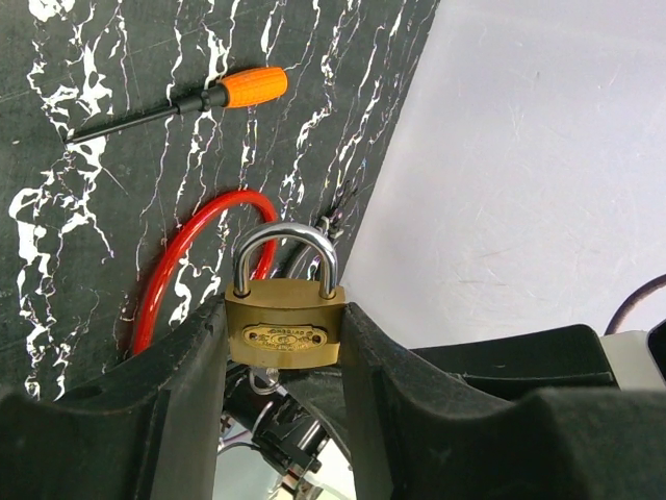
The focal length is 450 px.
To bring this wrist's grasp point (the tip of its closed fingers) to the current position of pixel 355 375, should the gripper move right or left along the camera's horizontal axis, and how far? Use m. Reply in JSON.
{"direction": "right", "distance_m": 0.022}

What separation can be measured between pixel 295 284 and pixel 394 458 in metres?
0.079

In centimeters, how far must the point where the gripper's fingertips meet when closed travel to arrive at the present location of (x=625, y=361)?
13.8

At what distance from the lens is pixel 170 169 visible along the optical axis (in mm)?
336

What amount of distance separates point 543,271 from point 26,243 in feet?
2.031

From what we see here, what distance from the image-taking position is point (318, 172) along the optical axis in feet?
1.779

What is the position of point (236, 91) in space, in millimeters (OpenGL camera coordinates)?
(-73, 120, -335)

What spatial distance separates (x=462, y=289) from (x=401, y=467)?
66.8 cm

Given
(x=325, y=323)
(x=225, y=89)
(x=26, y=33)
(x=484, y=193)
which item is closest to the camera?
(x=325, y=323)

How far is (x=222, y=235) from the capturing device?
432mm

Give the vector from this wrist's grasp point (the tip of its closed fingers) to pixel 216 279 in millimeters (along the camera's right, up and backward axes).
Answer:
(-103, -11, -306)

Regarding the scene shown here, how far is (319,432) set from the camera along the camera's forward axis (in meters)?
0.515

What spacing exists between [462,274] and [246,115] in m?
0.441

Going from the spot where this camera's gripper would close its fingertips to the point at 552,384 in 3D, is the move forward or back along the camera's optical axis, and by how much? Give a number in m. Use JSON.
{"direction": "forward", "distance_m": 0.029}

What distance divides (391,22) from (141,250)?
39.5 centimetres

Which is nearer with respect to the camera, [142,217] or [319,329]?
[319,329]

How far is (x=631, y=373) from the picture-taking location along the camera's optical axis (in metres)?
0.182

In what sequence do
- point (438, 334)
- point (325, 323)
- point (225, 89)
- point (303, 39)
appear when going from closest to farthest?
point (325, 323), point (225, 89), point (303, 39), point (438, 334)

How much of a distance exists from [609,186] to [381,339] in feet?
1.997

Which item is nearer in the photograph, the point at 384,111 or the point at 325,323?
the point at 325,323

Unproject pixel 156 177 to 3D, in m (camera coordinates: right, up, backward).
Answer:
(-0.133, 0.055, -0.329)

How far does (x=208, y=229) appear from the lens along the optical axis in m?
0.409

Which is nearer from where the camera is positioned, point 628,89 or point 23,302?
point 23,302

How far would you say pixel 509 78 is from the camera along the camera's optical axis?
632 millimetres

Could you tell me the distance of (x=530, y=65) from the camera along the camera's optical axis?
0.619 metres

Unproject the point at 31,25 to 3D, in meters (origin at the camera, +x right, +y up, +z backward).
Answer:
(-0.154, 0.115, -0.214)

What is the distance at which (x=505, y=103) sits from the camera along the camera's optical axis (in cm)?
63.8
